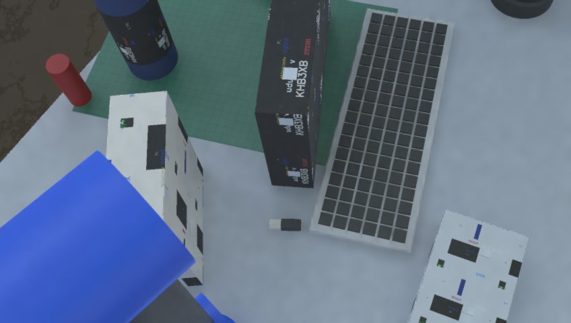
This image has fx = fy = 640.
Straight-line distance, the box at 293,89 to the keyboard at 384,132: 21.9 cm.
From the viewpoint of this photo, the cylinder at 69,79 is 86.9 cm away.
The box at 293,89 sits 68.3 cm from the camera.
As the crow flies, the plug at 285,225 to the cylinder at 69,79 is 35.8 cm.
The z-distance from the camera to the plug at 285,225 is 81.6 cm.
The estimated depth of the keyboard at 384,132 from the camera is 85.9 cm.
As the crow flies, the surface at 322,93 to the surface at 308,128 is 20.5 cm.
